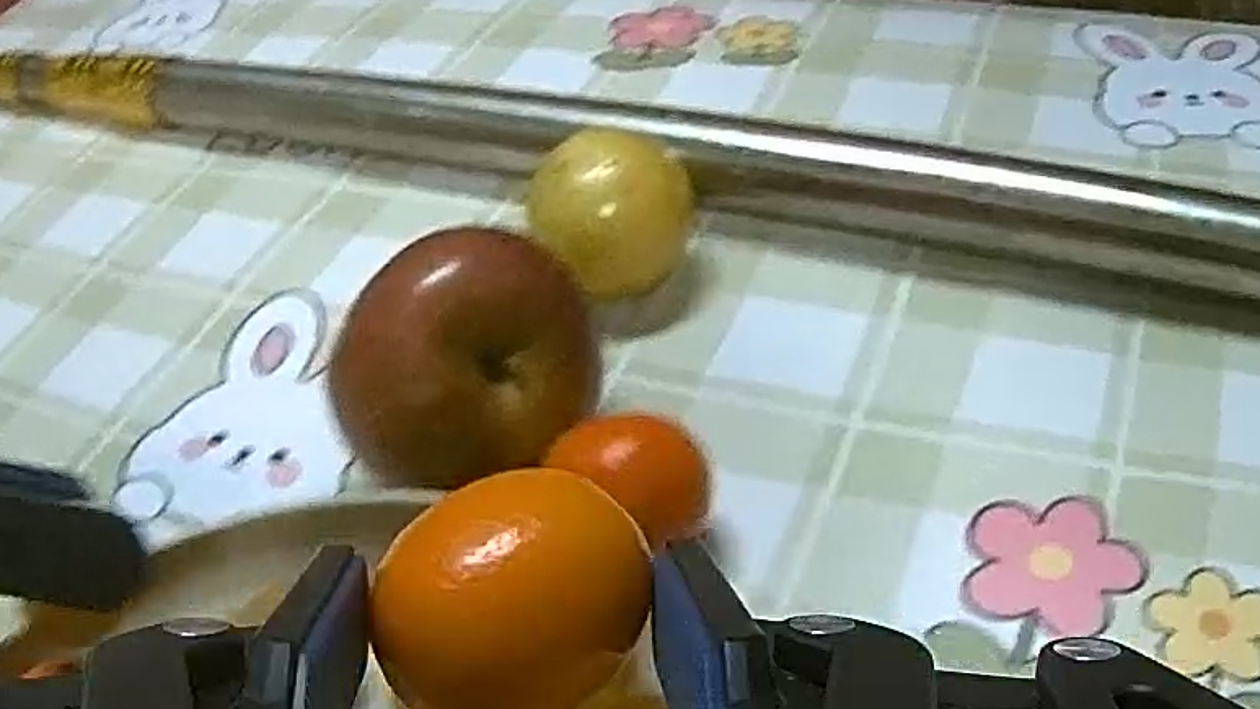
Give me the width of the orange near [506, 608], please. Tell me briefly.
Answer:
Maybe 1.4 inches.
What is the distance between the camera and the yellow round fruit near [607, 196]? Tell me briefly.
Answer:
Looks like 13.0 inches.
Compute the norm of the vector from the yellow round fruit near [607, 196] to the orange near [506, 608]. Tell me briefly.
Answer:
Close to 8.0 inches.
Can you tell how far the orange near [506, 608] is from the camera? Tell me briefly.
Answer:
The orange near [506, 608] sits about 5.4 inches away.
